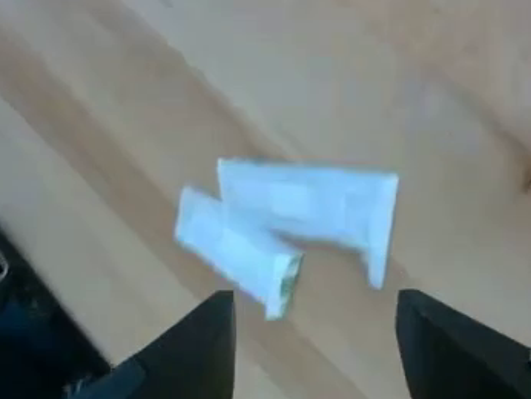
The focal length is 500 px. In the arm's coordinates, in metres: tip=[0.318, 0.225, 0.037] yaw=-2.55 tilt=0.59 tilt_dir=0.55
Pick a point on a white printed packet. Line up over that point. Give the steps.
White printed packet: pixel (329, 204)
Spot straight below the gripper: (402, 257)
Offset right in the picture ≈ -0.023 m
Offset up in the picture ≈ 0.012 m
Picture right, in the arm's axes = (cos(yaw), sin(yaw)) = (cos(-2.55), sin(-2.55)) = (-0.830, -0.558)
Picture up, in the arm's axes = (-sin(yaw), cos(yaw)) = (0.558, -0.830)
Move = offset right × picture right + offset up × picture up = -0.023 × (-0.830, -0.558) + 0.012 × (0.558, -0.830) = (0.026, 0.003) m
New position = tip + move = (0.318, 0.225) + (0.026, 0.003) = (0.344, 0.228) m
Length of the move = √(0.026² + 0.003²) = 0.026 m
Lined up before moving (within 0.02 m)? 0.026 ≥ 0.02, so no
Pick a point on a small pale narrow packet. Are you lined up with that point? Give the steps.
Small pale narrow packet: pixel (240, 247)
Spot straight below the gripper: (402, 257)
Offset right in the picture ≈ -0.055 m
Offset up in the picture ≈ -0.007 m
Picture right, in the arm's axes = (cos(yaw), sin(yaw)) = (cos(-2.55), sin(-2.55)) = (-0.830, -0.558)
Picture up, in the arm's axes = (-sin(yaw), cos(yaw)) = (0.558, -0.830)
Move = offset right × picture right + offset up × picture up = -0.055 × (-0.830, -0.558) + (-0.007) × (0.558, -0.830) = (0.042, 0.037) m
New position = tip + move = (0.318, 0.225) + (0.042, 0.037) = (0.360, 0.262) m
Length of the move = √(0.042² + 0.037²) = 0.056 m
Lined up (within 0.02 m)? 0.056 ≥ 0.02, so no
